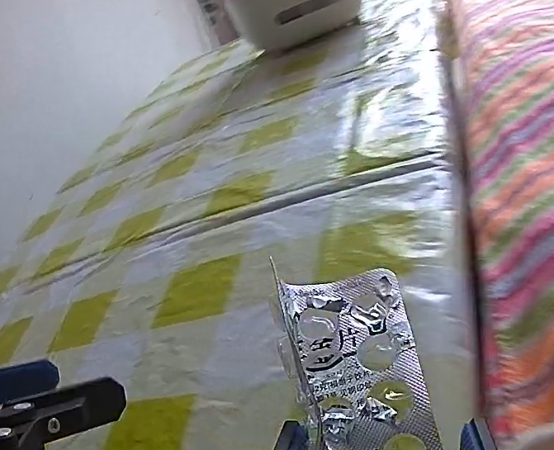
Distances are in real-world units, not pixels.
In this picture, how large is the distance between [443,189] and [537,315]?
0.107 meters

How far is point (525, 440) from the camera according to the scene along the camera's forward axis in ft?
0.468

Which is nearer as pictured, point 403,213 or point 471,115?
point 403,213

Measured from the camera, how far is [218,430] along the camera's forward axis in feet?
0.722

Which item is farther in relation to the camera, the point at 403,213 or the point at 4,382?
the point at 403,213

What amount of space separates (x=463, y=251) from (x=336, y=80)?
347 mm

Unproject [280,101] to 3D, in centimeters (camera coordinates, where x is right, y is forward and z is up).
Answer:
(0.0, 57.1, 14.2)

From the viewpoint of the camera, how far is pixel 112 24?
3.955 feet

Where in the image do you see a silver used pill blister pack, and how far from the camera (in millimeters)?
(362, 418), 113 millimeters

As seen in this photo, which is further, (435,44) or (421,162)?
(435,44)

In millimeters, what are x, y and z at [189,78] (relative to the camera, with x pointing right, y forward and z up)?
(-171, 923, 276)

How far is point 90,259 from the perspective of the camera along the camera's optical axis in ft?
1.486

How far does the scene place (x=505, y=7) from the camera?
23.36 inches

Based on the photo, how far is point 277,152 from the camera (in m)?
0.449

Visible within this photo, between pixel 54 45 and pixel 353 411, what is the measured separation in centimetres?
114.1

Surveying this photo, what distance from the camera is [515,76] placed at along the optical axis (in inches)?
16.10

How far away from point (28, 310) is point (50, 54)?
775 mm

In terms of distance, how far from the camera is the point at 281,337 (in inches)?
9.93
